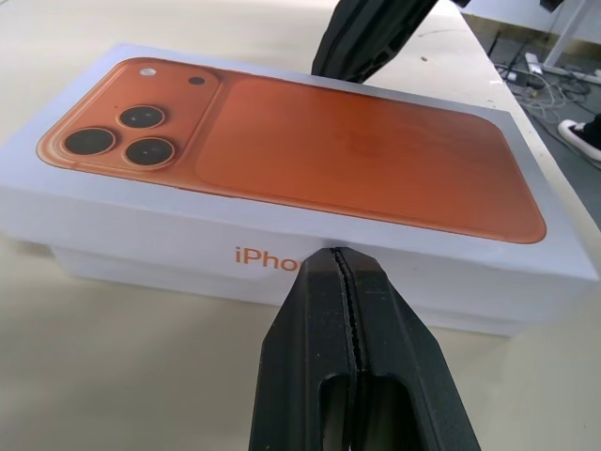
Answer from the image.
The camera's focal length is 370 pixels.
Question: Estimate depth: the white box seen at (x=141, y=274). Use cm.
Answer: approximately 12.4 centimetres

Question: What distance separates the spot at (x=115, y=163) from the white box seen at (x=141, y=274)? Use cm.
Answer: approximately 3.9 centimetres

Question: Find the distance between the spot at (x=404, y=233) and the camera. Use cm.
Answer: approximately 9.8 centimetres

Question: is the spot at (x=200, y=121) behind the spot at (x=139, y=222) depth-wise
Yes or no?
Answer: yes

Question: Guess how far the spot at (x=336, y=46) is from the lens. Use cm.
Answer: approximately 16.5 centimetres

